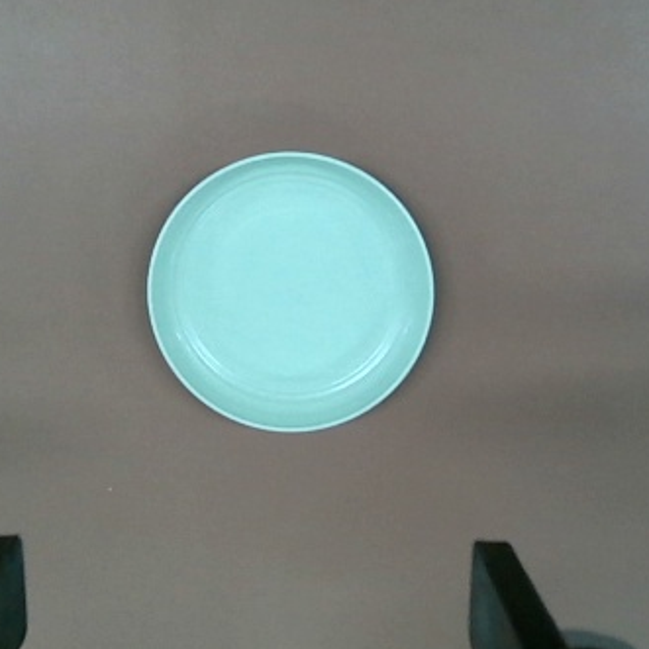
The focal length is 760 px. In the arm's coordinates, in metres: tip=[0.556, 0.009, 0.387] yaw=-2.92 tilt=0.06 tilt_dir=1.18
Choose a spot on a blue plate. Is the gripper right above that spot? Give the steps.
Blue plate: at (289, 277)
Spot straight below the gripper: (302, 277)
Offset right in the picture ~ -0.009 m
Offset up in the picture ~ 0.000 m
Picture right, in the arm's axes = (cos(yaw), sin(yaw)) = (cos(-2.92), sin(-2.92)) = (-0.976, -0.220)
Picture up, in the arm's axes = (-sin(yaw), cos(yaw)) = (0.220, -0.976)
Move = offset right * picture right + offset up * picture up = -0.009 * (-0.976, -0.220) + 0.000 * (0.220, -0.976) = (0.009, 0.002) m
New position = tip + move = (0.556, 0.009) + (0.009, 0.002) = (0.565, 0.011) m
Length of the move = sqrt(0.009**2 + 0.002**2) = 0.009 m
Lined up (within 0.02 m)? 0.009 < 0.02, so yes
